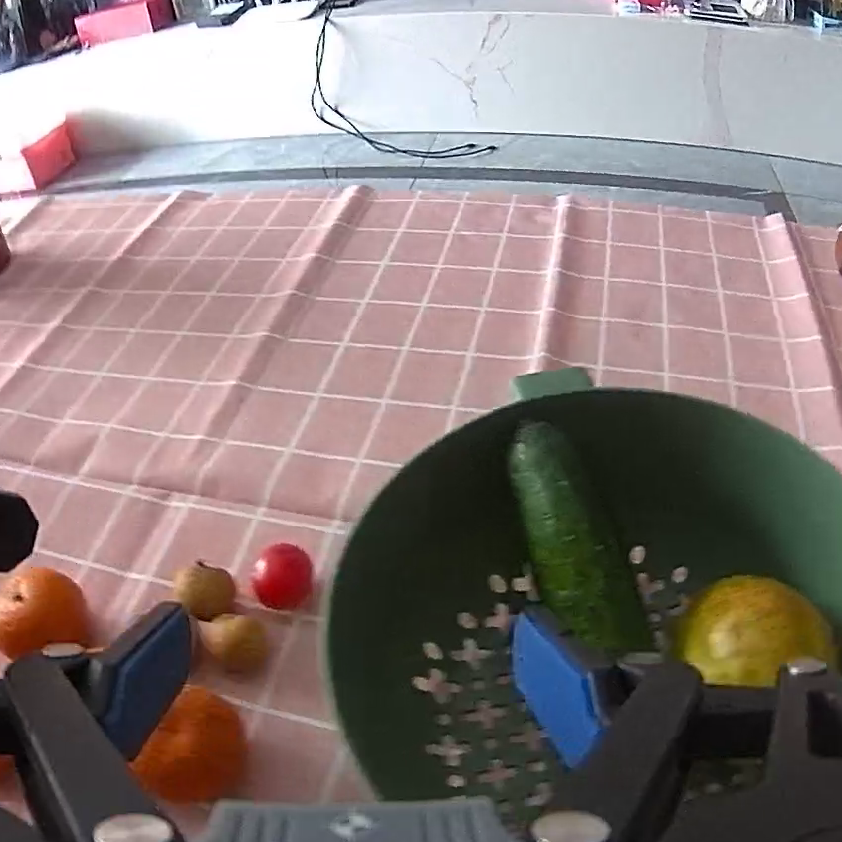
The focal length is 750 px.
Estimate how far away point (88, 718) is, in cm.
7.7
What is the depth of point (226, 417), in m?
0.419
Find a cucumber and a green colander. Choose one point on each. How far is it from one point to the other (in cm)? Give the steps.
Cucumber: at (577, 559), depth: about 24.3 cm
Green colander: at (705, 492), depth: about 27.7 cm
Offset in the image plane: about 6.8 cm
Depth offset = 27.7 - 24.3 = 3.4 cm
Distance = sqrt(offset in the image plane^2 + depth offset^2) = sqrt(6.8^2 + 3.4^2) = 7.6 cm
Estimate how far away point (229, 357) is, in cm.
46.3
